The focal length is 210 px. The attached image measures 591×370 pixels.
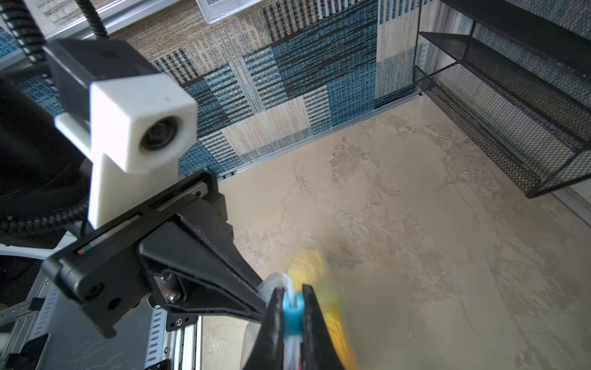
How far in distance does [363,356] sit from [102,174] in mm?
406

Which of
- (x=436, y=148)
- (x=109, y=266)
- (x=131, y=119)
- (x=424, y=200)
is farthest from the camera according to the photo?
(x=436, y=148)

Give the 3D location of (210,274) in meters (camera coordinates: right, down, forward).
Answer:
(-0.045, 0.047, 0.113)

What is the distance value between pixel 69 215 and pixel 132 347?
0.478 m

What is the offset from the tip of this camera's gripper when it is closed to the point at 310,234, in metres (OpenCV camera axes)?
(0.042, 0.059, 0.368)

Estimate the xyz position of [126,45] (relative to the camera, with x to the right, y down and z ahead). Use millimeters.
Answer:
(-73, -56, 92)

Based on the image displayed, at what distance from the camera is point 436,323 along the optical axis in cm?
32.6

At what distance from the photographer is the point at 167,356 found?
41.6 cm

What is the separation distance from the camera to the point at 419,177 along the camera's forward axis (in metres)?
0.458

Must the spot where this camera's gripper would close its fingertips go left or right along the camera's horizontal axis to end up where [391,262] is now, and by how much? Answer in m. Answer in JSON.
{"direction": "right", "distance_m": 0.187}

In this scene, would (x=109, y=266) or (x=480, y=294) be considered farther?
(x=480, y=294)

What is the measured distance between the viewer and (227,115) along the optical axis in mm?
573

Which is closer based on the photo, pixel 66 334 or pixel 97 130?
pixel 97 130

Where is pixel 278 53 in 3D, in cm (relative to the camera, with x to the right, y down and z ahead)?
(-3.2, -28.0, 48.7)

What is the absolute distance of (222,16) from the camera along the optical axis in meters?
0.332

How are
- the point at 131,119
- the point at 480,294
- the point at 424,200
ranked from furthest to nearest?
the point at 424,200 → the point at 480,294 → the point at 131,119

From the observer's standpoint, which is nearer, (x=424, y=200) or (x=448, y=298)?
(x=448, y=298)

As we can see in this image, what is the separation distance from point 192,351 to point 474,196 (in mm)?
620

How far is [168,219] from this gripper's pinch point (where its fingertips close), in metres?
0.086

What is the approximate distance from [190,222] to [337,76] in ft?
1.801

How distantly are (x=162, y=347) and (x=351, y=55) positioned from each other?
2.468ft

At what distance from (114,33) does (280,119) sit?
0.385 m

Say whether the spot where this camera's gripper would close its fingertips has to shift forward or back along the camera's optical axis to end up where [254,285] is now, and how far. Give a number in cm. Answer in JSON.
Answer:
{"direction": "forward", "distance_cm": 2.2}

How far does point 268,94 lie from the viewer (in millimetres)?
552

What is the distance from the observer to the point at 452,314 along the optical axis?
327mm

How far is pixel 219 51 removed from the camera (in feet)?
1.506

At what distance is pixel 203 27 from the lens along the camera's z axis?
422 millimetres
